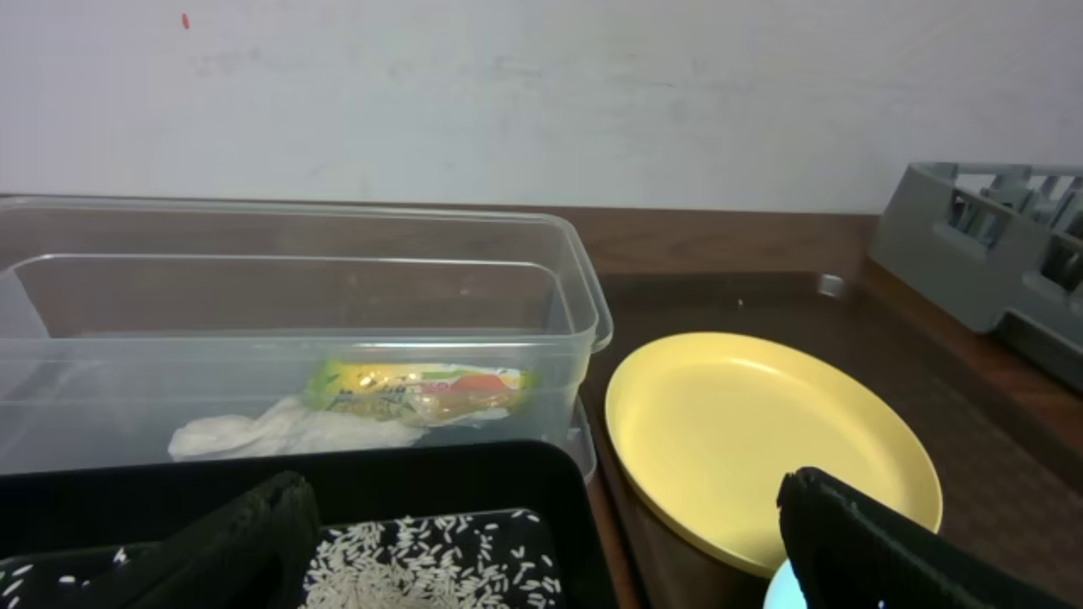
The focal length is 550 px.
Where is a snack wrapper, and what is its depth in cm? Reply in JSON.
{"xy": [418, 395], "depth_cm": 30.0}
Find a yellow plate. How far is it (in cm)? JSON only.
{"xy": [731, 411], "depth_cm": 35.0}
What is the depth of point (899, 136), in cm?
62.7
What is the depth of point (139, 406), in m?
0.240
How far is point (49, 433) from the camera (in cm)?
24.9
